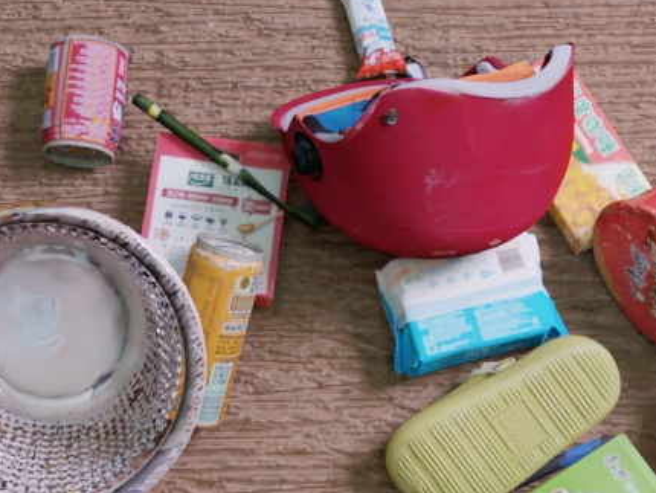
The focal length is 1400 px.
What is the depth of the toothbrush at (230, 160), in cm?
112.4
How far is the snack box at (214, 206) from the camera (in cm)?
114.5
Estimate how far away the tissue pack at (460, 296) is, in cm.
111.3
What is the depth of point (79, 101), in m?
1.125
